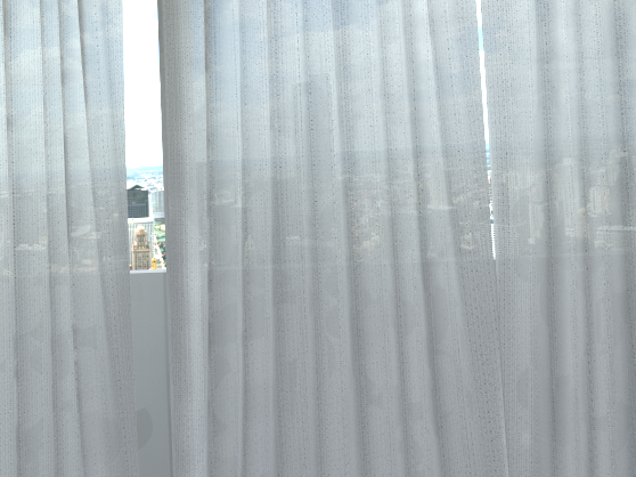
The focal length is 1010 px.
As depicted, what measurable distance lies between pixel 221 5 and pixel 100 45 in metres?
0.54

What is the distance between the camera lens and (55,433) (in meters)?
3.71

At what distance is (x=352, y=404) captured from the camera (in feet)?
10.8

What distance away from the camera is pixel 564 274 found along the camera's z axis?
302cm

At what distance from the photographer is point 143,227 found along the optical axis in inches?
146

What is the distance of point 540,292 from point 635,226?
35 cm

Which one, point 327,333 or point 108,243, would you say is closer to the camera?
point 327,333

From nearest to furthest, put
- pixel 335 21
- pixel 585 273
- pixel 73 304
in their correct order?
pixel 585 273, pixel 335 21, pixel 73 304

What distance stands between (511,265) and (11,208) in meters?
1.81

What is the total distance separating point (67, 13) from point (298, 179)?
1.07m

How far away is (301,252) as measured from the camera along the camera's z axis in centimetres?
334

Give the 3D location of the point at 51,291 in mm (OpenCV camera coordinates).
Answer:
(-938, 181, 3697)

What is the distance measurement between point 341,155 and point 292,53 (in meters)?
0.40

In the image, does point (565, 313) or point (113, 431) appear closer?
point (565, 313)

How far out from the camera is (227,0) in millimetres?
3390

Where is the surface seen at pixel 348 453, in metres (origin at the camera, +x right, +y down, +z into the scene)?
(0.10, 0.68, 3.32)

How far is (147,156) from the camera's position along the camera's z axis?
12.1ft

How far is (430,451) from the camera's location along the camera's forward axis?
3219 mm

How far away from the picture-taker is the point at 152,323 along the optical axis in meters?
3.70

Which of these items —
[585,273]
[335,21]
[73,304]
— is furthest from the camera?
[73,304]

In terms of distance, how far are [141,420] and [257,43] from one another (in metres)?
1.40

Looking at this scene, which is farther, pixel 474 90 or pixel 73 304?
pixel 73 304

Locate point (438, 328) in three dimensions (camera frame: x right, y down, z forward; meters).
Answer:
(0.37, 0.27, 3.14)
